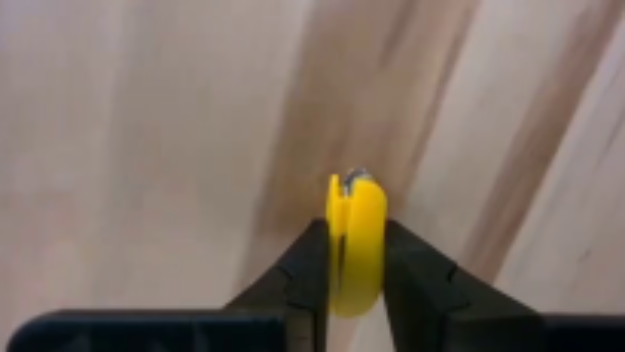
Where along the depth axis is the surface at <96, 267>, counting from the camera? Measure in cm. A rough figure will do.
11 centimetres
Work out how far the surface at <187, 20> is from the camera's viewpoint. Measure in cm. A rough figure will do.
9 centimetres
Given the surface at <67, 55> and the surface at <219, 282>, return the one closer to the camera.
the surface at <67, 55>
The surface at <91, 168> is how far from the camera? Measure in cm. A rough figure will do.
10 centimetres
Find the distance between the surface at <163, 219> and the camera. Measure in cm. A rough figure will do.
11 centimetres
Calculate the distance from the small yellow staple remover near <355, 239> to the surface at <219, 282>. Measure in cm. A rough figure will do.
5 centimetres
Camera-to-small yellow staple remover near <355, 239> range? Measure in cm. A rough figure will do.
9 centimetres
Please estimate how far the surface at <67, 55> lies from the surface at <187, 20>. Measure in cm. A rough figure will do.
3 centimetres
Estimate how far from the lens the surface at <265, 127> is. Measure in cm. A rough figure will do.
10 centimetres
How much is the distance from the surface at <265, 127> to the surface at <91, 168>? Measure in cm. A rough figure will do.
5 centimetres
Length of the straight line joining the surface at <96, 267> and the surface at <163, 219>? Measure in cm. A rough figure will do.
3 centimetres
